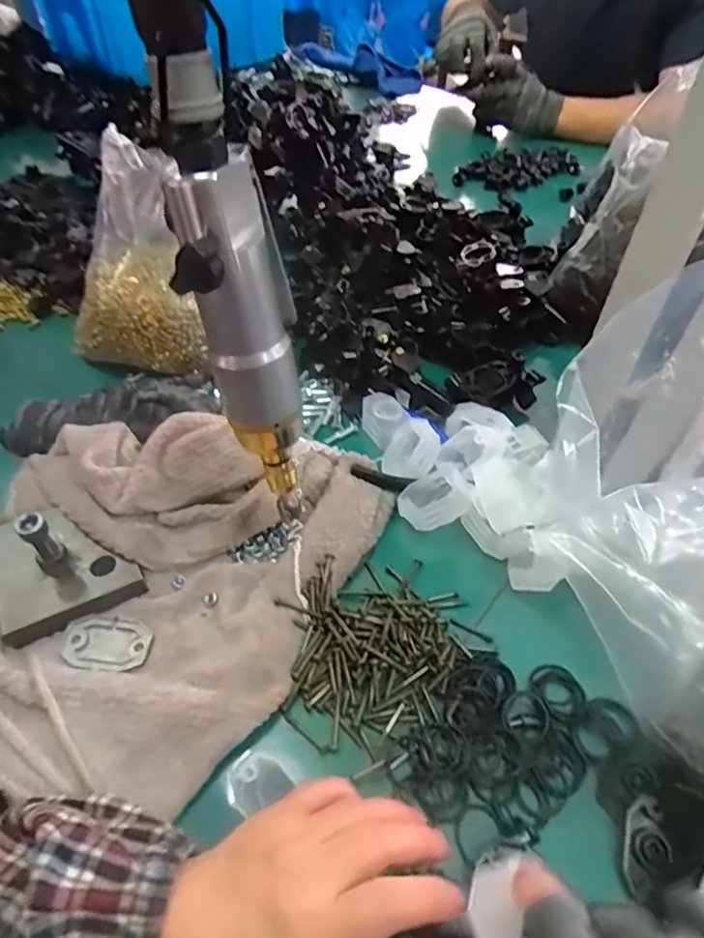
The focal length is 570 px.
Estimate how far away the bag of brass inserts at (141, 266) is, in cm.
55.8
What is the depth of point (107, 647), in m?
0.377
